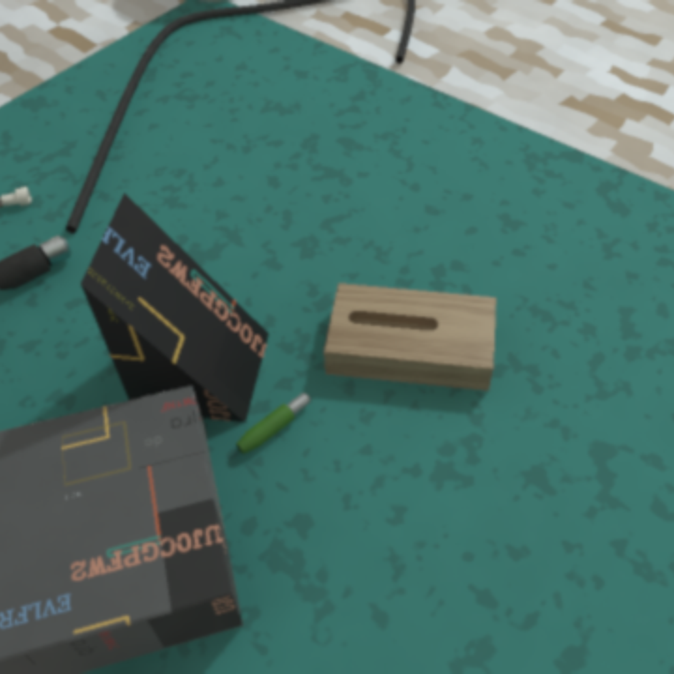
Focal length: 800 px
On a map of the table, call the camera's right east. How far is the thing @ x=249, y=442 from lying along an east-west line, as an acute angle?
43 degrees
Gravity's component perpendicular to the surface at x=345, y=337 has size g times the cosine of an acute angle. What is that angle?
0 degrees
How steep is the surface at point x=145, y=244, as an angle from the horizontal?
58 degrees
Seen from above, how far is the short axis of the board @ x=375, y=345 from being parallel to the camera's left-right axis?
79 degrees
